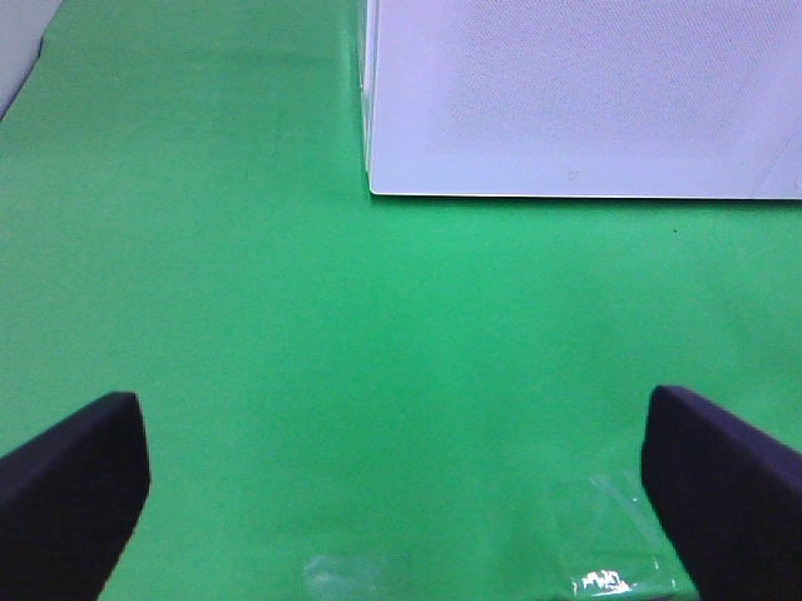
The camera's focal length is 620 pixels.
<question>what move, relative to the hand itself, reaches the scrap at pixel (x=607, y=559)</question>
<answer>4.6 inches right, 7.8 inches down and 6.4 inches forward.</answer>
